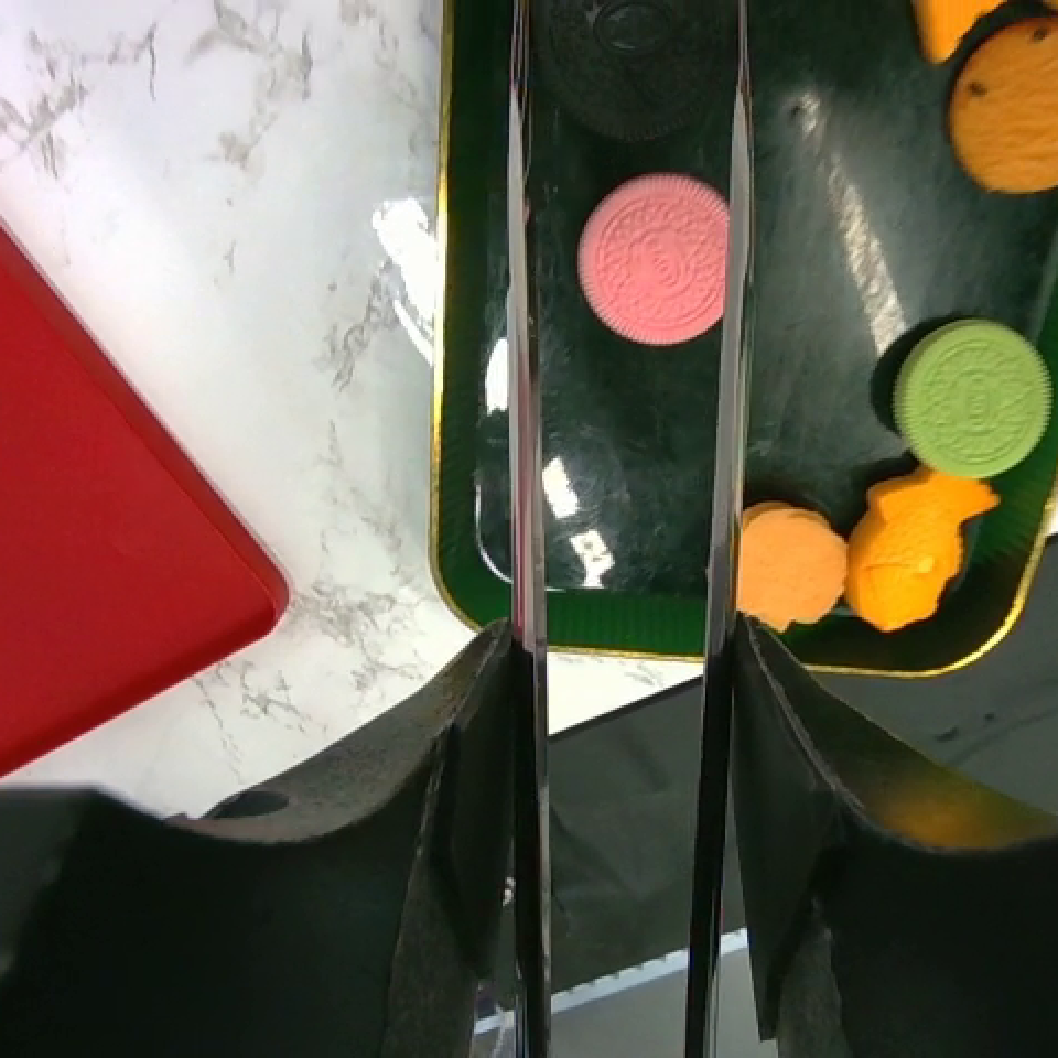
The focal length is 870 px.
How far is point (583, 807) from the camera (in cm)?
32.1
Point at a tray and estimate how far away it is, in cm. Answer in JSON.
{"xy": [444, 444], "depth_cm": 24.0}
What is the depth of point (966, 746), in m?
0.312
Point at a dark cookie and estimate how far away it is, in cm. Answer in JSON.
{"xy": [633, 54], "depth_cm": 21.8}
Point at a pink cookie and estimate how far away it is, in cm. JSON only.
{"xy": [660, 258], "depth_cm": 23.2}
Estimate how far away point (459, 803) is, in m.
0.087
